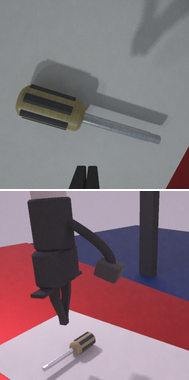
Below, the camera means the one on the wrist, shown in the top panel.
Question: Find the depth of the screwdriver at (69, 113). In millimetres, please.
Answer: Roughly 152 millimetres.

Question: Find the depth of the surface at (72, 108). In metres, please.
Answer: Roughly 0.15 metres.

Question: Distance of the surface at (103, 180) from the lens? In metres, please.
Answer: Maybe 0.21 metres.

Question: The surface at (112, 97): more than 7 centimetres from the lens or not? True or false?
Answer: True

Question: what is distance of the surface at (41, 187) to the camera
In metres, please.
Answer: That's 0.21 metres.

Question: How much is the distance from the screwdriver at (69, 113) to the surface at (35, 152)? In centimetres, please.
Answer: approx 7 centimetres

